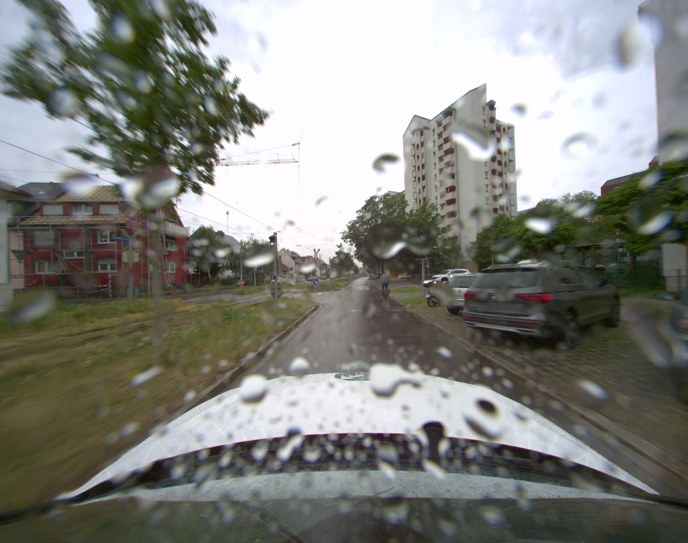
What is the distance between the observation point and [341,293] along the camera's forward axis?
861 inches

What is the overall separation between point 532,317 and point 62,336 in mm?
11647

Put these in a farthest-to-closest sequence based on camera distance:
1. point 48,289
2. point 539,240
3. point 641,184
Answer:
point 48,289, point 539,240, point 641,184

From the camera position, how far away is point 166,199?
4.24m

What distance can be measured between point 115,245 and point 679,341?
108 ft

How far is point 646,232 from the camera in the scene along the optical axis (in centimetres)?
910

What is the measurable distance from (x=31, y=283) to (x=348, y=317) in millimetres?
33084

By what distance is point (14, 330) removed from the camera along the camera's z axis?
878cm

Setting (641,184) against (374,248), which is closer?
(641,184)

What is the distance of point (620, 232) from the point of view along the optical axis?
1056cm

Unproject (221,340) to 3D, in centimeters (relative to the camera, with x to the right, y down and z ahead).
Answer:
(-238, 135, 528)

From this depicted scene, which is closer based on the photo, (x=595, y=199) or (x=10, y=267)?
(x=595, y=199)

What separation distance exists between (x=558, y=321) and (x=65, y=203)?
125 ft

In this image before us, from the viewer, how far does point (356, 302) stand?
14825mm

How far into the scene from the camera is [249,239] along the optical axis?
184ft

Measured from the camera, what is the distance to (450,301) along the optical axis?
884 centimetres

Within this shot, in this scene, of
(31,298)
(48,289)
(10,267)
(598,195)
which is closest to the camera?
(598,195)

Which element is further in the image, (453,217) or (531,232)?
(453,217)

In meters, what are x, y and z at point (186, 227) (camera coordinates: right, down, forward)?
(-20.39, -5.68, 35.26)

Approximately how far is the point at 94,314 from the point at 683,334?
54.2 feet

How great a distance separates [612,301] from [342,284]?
29.2 metres

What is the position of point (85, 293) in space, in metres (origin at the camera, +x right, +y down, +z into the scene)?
(-24.41, 2.03, 25.90)

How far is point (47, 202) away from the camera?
1026 inches
